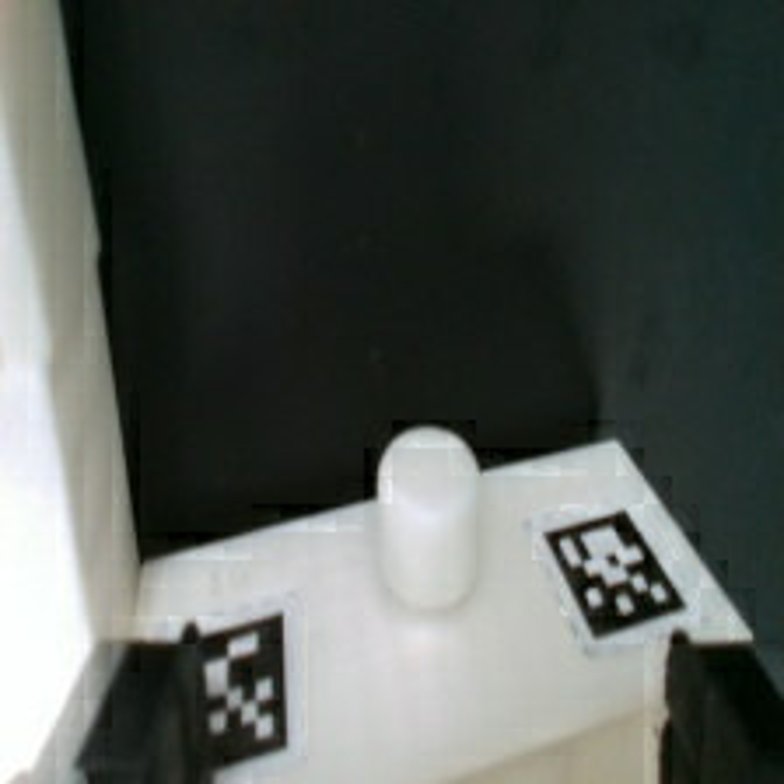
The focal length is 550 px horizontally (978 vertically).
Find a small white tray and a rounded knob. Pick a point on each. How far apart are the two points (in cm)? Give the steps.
Small white tray: at (474, 649), depth ≈ 9.3 cm
Rounded knob: at (425, 519), depth ≈ 9.0 cm
Offset in the image plane ≈ 1.5 cm
Depth offset = 9.3 − 9.0 = 0.3 cm
Distance = √(offset in the image plane² + depth offset²) = √(1.5² + 0.3²) = 1.5 cm
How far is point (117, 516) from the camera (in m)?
0.106
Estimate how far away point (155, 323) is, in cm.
10.9
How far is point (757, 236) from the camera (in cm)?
13.9
